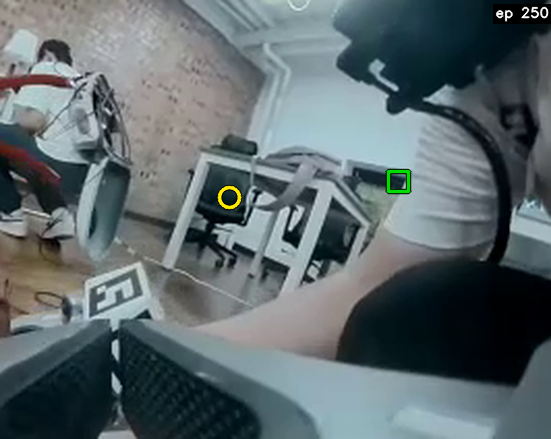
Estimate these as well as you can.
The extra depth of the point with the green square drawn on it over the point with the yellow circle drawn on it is 63cm.
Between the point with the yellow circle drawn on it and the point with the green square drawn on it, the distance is 151cm.
